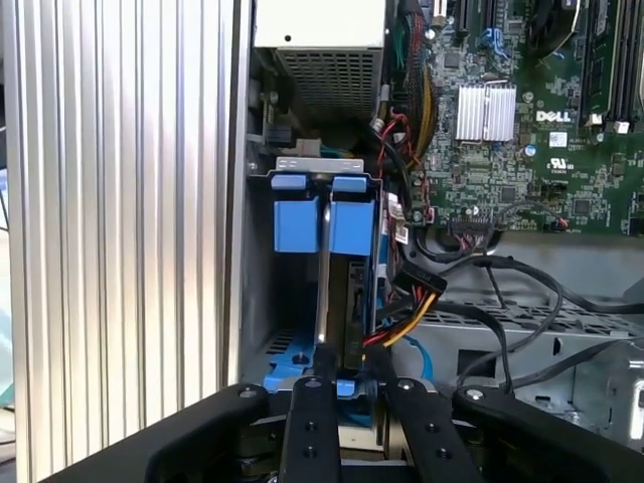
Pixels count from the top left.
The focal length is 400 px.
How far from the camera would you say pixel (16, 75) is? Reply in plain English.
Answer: Close to 38.9 cm.
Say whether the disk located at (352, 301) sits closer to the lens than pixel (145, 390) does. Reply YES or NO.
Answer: YES.
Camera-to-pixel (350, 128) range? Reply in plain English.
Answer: 33.0 cm, roughly.
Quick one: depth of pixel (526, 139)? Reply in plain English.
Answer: Somewhere near 31.5 cm.
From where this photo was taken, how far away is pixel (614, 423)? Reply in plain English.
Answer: Roughly 20.2 cm.
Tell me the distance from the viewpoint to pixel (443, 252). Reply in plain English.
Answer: It's about 34.1 cm away.
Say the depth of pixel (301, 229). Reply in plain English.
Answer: 20.4 cm, roughly.
